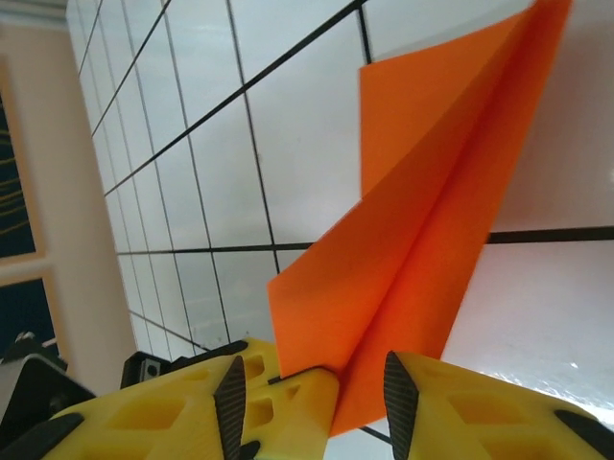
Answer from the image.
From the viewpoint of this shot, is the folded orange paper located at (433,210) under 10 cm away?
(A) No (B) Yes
(A) No
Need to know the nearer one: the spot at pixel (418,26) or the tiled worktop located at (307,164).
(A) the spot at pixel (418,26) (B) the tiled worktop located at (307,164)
(A) the spot at pixel (418,26)
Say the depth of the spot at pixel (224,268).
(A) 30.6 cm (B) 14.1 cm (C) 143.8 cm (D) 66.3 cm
(A) 30.6 cm
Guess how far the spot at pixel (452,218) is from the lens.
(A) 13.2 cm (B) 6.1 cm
(A) 13.2 cm
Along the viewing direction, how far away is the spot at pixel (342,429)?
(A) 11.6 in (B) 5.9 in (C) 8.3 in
(B) 5.9 in
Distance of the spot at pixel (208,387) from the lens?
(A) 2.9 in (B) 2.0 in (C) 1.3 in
(A) 2.9 in
